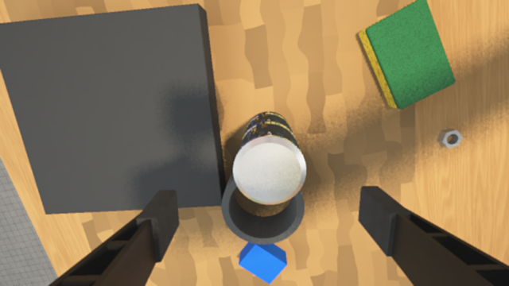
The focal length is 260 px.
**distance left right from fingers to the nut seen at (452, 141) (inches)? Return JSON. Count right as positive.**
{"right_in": 8.9}

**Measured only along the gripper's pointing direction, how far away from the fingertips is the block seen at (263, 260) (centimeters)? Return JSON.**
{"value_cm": 16.6}

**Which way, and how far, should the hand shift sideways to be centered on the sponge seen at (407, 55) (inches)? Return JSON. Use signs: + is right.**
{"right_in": 5.9}

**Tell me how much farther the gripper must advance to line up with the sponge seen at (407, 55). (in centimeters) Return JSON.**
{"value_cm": 14.7}

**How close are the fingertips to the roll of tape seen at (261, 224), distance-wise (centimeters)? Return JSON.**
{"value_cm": 20.3}

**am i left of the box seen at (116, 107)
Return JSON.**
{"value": false}

